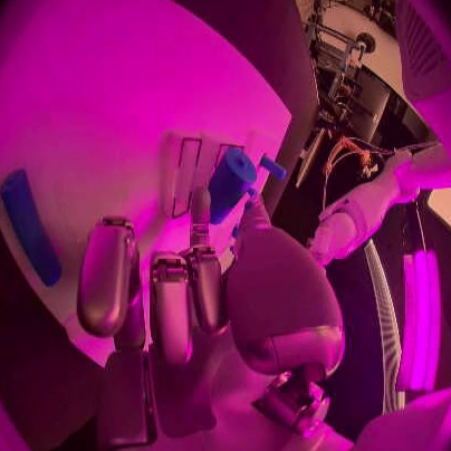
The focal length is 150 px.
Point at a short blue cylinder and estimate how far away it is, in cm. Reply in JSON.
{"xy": [234, 174], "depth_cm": 11.2}
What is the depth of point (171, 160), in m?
0.099
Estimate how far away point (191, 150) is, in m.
0.098
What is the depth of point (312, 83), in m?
0.267
